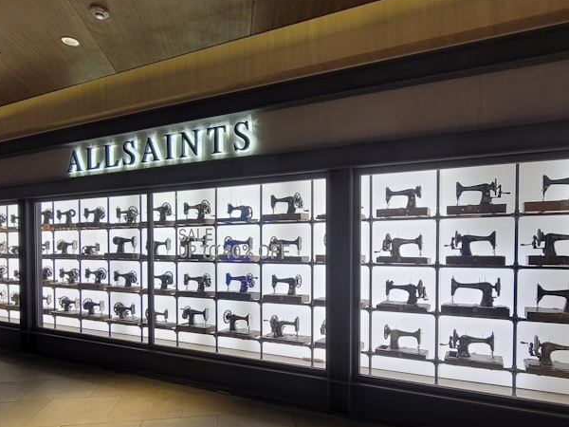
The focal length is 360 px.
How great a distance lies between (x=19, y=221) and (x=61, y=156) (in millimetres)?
1259

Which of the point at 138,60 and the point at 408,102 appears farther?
the point at 138,60

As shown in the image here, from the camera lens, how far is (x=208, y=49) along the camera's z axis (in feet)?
13.6

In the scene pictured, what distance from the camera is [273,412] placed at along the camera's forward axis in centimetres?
328

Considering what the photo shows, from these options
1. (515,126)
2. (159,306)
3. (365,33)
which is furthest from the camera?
(159,306)

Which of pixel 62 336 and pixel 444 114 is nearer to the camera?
pixel 444 114

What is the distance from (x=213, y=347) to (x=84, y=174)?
2922 millimetres

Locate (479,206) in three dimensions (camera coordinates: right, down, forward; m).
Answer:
(1.70, -0.04, 3.07)

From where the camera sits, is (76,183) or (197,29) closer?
(197,29)

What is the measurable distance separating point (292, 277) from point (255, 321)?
0.70 m

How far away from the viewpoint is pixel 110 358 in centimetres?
460

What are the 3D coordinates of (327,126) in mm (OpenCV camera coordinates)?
(432, -799, 3583)

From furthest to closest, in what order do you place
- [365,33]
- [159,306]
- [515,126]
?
[159,306] > [365,33] > [515,126]

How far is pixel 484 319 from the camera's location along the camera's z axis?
306cm

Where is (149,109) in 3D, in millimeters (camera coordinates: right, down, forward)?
(-1579, -1175, 4531)

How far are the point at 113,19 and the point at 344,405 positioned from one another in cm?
395

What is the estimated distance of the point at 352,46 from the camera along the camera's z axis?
3.44m

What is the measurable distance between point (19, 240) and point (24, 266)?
411 mm

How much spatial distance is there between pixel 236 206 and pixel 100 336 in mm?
2671

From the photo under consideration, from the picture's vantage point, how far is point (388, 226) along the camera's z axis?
11.5 ft

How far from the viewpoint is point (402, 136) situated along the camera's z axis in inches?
128

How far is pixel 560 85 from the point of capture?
9.18 ft

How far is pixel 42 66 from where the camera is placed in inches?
164
